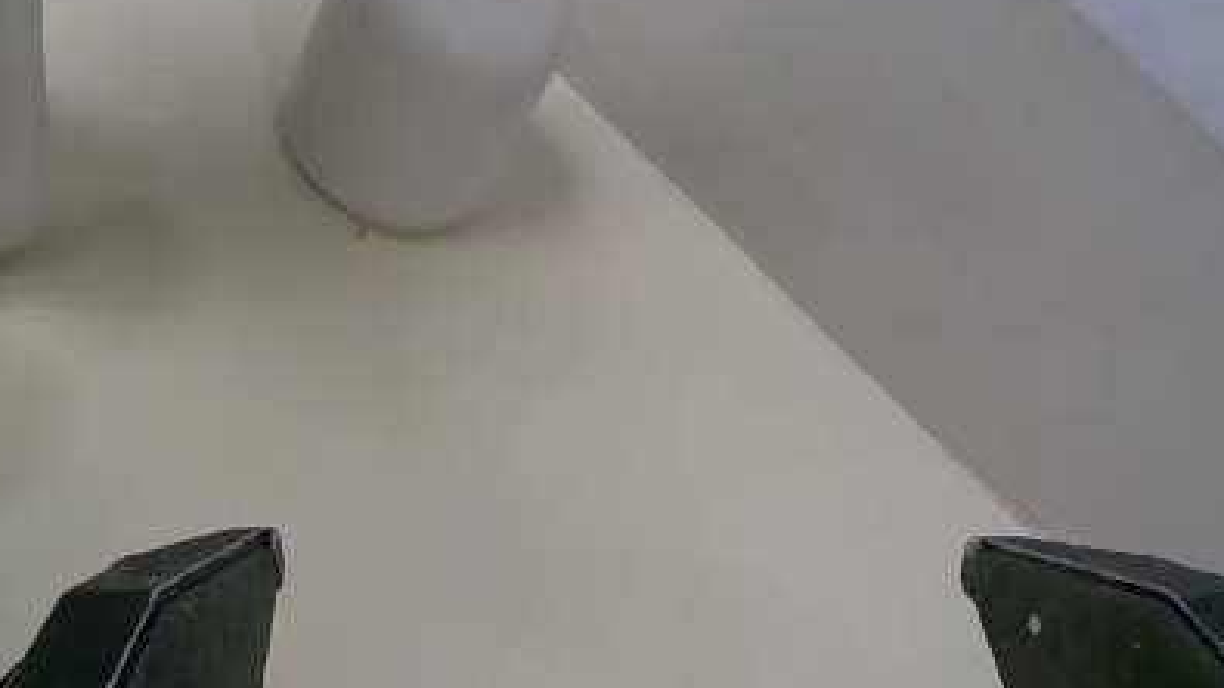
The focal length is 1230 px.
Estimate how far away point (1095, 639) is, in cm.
8.4
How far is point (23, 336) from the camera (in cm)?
34.4
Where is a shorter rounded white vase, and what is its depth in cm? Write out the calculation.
Pixel: (438, 32)
Endpoints: (318, 20), (534, 107)
Apparent span = √((534 - 318)² + (107 - 20)²) = 233 px
Real span ≈ 7.2 cm
Depth = focal length × real span / apparent span = 1230 × 7.2 / 233 = 38.0 cm
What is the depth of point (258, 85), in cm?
44.0
